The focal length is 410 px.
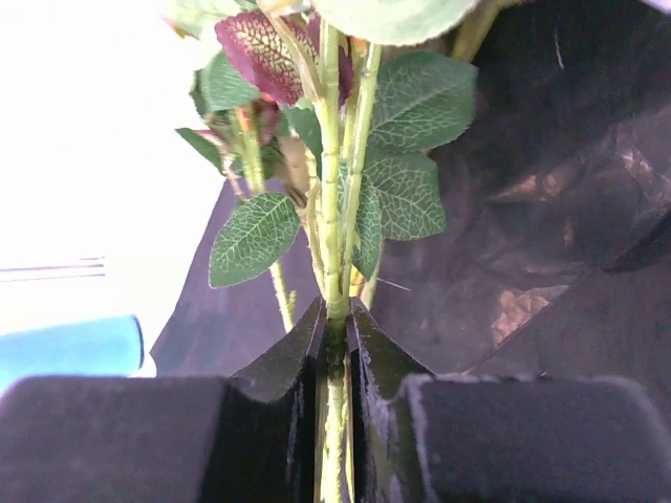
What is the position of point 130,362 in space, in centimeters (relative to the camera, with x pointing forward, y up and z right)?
(60.1, -15.7, -30.9)

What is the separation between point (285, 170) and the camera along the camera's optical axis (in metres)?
0.254

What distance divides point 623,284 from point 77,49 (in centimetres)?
51.0

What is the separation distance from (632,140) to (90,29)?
47.2 cm

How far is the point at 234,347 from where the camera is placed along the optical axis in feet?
1.289

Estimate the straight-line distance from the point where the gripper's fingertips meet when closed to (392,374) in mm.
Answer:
71

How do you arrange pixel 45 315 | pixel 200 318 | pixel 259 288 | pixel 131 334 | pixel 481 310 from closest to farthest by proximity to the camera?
1. pixel 481 310
2. pixel 259 288
3. pixel 200 318
4. pixel 131 334
5. pixel 45 315

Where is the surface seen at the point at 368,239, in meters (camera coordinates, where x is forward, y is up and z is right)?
(0.144, 0.006, 0.010)

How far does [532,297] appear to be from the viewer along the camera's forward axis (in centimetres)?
18.2

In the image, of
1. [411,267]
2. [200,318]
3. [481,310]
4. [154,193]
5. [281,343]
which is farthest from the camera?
[154,193]

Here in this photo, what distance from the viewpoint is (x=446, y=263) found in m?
0.213

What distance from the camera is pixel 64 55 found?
0.416m

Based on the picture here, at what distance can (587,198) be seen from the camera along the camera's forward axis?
164 mm

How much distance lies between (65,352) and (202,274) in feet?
0.898

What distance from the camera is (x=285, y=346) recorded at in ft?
0.319

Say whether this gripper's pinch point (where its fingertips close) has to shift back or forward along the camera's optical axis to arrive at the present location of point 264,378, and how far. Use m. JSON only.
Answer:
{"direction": "back", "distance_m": 0.072}

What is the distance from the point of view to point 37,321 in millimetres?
737

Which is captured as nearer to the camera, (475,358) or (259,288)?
(475,358)

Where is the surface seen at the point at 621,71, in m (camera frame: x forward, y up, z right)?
(0.152, 0.069, 0.106)

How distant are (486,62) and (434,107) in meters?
0.061

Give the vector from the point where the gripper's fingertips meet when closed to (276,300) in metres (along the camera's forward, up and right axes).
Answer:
(0.185, -0.017, -0.050)

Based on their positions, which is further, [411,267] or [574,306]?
[411,267]

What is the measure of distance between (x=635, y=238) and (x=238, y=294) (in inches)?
12.27

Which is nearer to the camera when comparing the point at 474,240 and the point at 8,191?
the point at 474,240

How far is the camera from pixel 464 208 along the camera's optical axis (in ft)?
0.664

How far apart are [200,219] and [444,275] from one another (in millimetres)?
309

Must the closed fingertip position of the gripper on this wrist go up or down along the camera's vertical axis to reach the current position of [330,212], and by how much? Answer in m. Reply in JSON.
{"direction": "up", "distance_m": 0.031}
